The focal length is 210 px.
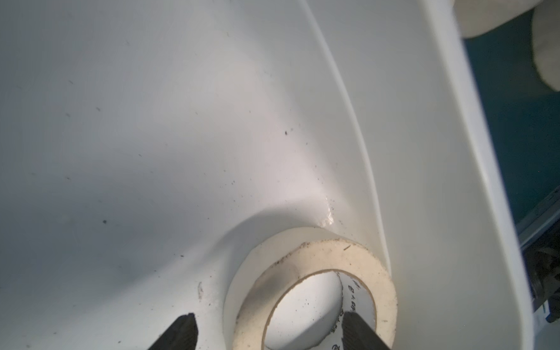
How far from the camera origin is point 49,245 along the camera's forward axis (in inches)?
4.14

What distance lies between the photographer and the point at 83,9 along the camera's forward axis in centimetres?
10.4

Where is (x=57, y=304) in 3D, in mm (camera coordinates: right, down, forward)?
(-123, 67, 108)

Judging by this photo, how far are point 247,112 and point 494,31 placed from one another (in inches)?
9.49

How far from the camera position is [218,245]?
0.134 m

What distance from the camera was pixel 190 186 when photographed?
0.126m

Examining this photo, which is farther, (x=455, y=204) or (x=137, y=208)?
(x=137, y=208)

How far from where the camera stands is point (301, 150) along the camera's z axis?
14.5 cm

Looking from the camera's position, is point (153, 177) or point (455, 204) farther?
point (153, 177)

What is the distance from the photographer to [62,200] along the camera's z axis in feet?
0.348

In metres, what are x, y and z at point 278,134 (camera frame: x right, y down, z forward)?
(-0.001, -0.024, 0.139)

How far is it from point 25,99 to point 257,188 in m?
0.122

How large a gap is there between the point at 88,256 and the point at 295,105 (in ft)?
0.478

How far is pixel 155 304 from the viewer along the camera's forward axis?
124 mm

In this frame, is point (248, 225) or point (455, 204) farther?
point (248, 225)

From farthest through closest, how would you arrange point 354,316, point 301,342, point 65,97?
point 301,342
point 65,97
point 354,316

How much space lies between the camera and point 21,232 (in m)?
0.101

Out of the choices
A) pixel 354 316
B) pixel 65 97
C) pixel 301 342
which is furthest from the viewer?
pixel 301 342

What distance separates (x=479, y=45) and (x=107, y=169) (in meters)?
0.303

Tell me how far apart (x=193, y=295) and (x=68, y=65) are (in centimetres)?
13.5

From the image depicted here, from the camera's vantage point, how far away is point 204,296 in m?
0.134

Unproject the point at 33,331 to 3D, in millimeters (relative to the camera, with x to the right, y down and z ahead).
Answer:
(-134, 80, 105)

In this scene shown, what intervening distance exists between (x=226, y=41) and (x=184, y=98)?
0.039 m
